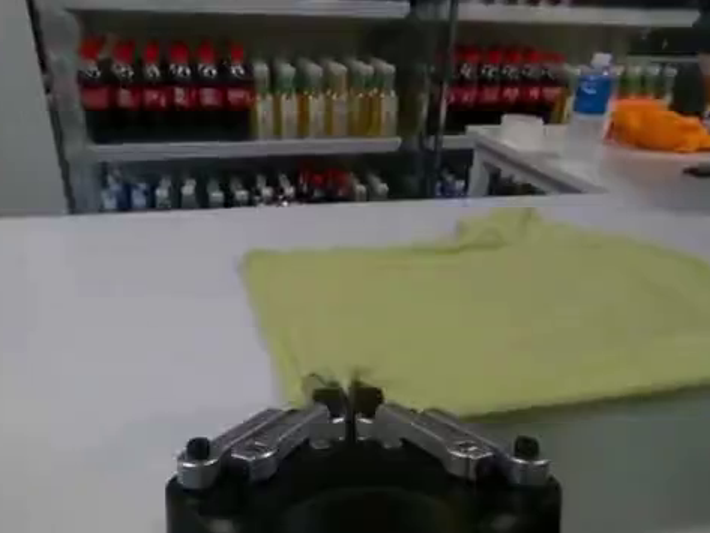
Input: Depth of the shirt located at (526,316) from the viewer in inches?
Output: 19.2
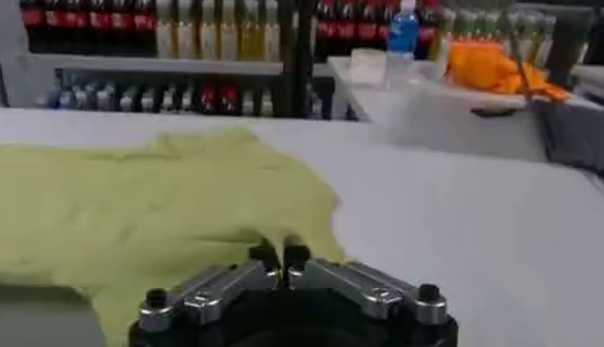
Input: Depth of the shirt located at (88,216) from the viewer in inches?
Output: 17.2
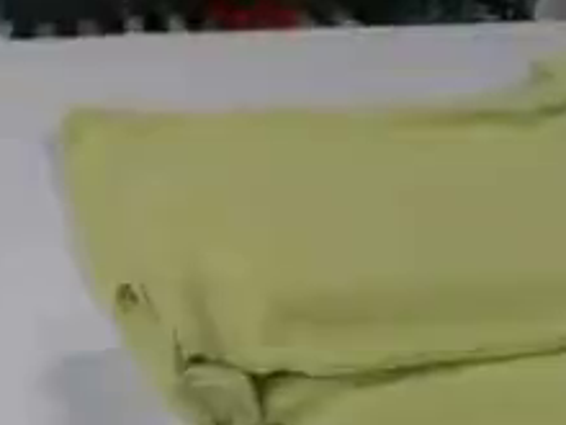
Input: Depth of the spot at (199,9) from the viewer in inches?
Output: 53.5
